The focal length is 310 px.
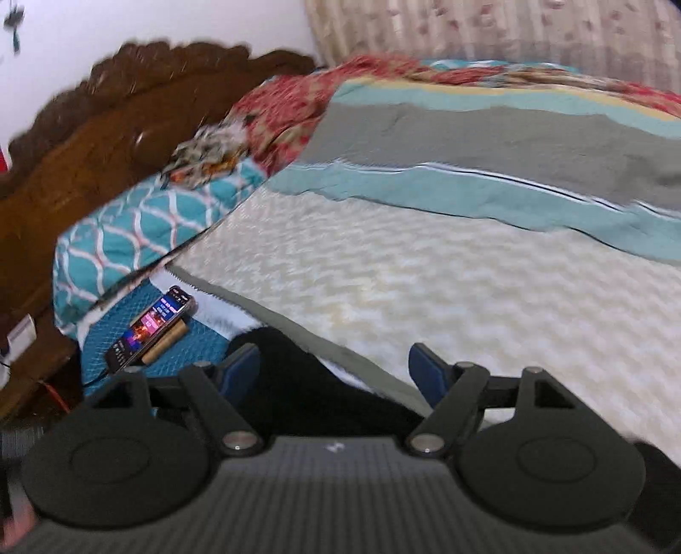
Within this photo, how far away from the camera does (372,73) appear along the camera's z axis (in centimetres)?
77.4

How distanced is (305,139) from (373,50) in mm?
688

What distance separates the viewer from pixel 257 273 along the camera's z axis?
401 mm

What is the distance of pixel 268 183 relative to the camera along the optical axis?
0.650 metres

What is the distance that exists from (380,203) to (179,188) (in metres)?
0.416

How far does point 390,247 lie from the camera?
0.369m

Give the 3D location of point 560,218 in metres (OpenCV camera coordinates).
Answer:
(0.263, -0.063, 0.293)

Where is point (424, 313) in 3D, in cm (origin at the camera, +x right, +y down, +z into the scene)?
(8.2, 3.4, 26.9)

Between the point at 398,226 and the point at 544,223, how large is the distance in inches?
7.36

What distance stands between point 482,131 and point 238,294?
43.7 centimetres

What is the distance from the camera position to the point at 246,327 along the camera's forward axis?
311mm

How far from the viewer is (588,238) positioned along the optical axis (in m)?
0.269

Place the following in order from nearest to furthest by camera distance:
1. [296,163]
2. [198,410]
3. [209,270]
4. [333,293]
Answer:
[198,410]
[333,293]
[209,270]
[296,163]

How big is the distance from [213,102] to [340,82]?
0.373m

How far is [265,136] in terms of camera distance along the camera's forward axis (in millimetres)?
694

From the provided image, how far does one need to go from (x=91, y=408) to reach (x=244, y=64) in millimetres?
1094

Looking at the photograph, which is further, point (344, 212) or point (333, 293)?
point (344, 212)

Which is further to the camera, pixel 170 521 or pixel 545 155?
pixel 545 155

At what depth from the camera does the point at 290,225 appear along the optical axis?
494mm

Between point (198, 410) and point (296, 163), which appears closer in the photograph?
point (198, 410)

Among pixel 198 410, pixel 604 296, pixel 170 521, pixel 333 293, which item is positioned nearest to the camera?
pixel 170 521

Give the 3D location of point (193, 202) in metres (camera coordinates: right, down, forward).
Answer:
(-0.275, -0.142, 0.578)

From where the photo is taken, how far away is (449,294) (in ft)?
0.913
